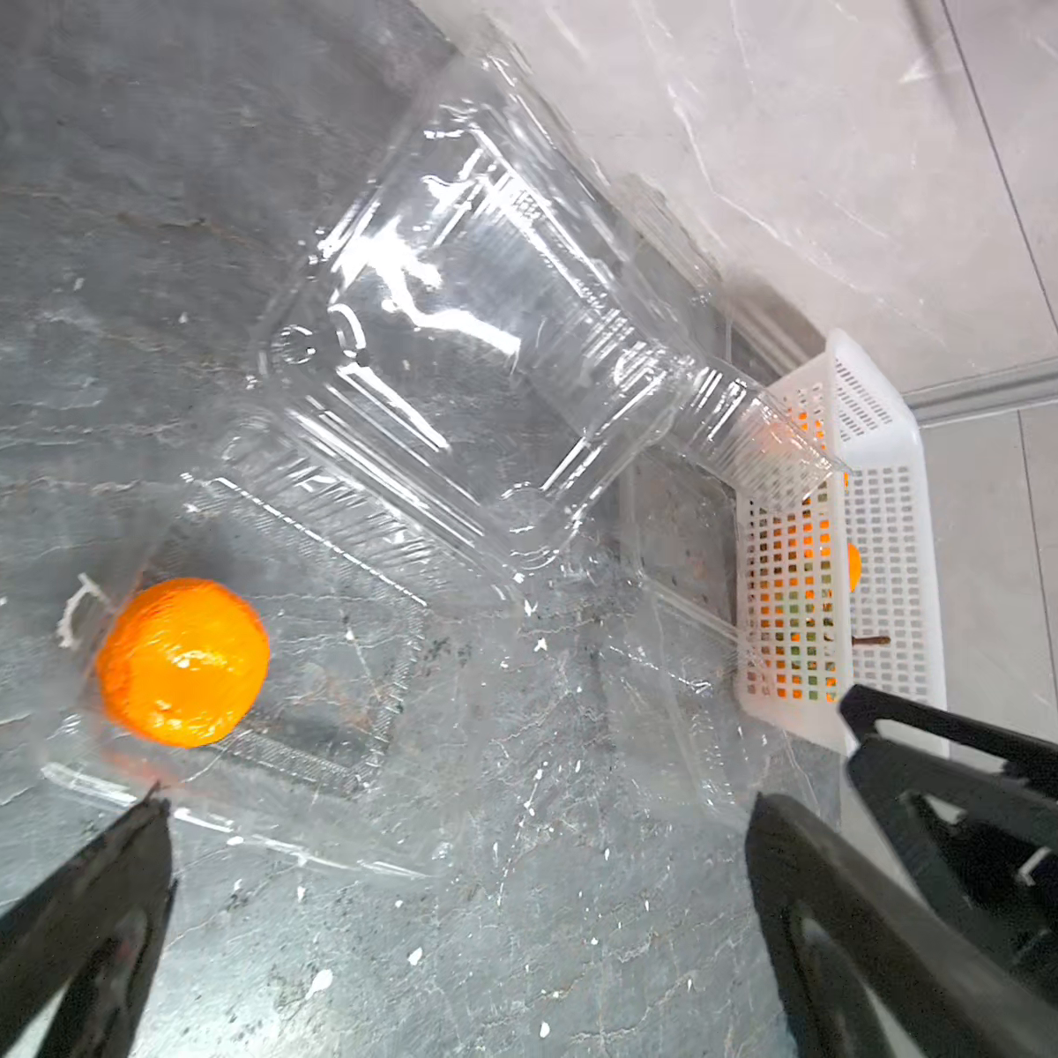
The real width of the orange at pixel [182, 659] is roughly 54 mm.
Relative to the camera, the orange at pixel [182, 659] sits at a depth of 205 mm.
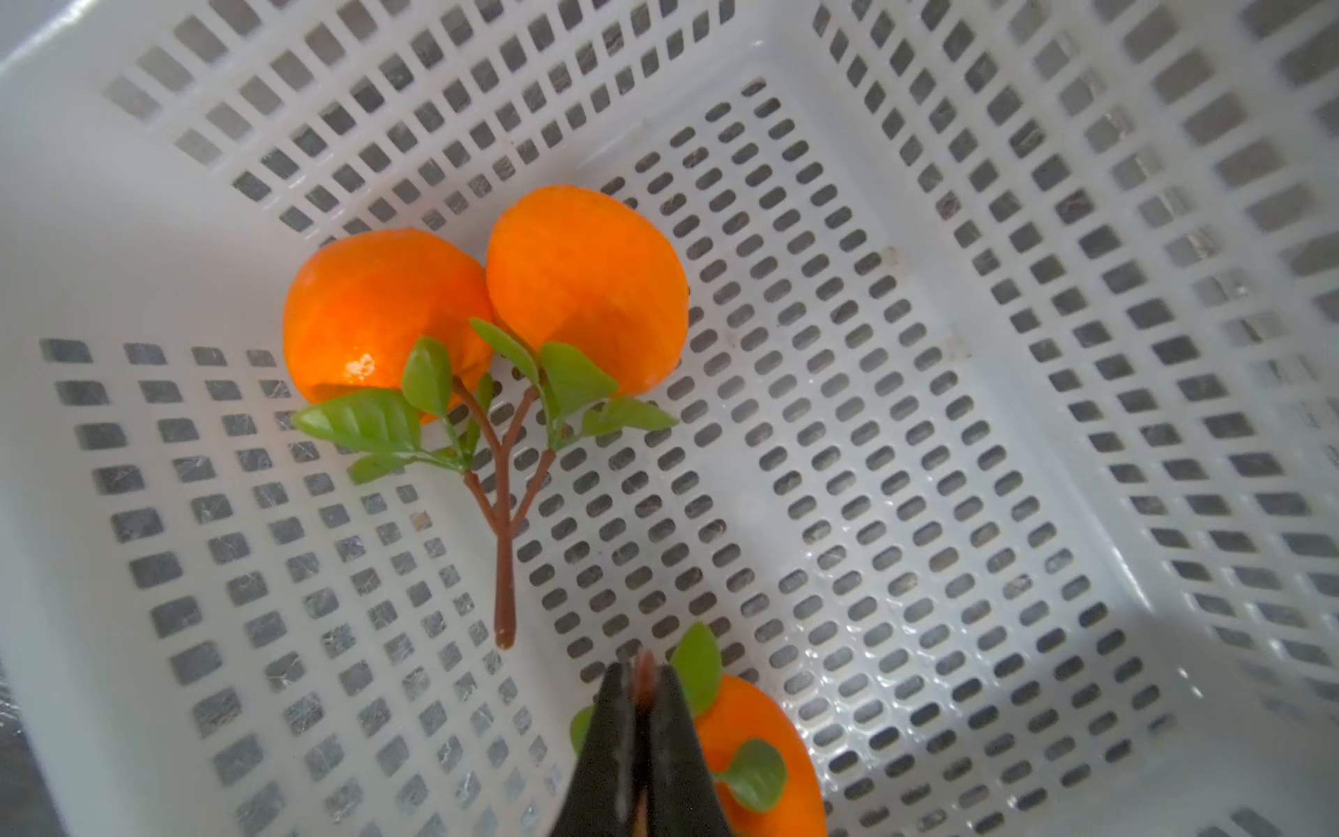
Relative to the camera, the orange at pixel [588, 283] sits at a depth of 130 mm.
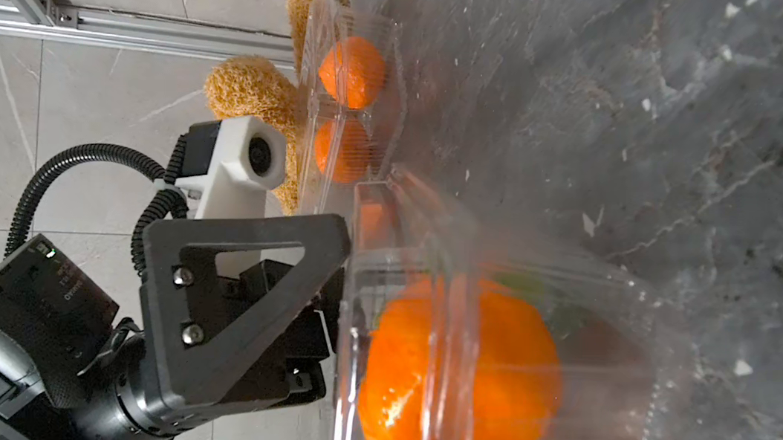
Relative to the camera, the orange at pixel [353, 66] sits at a depth of 422 mm.
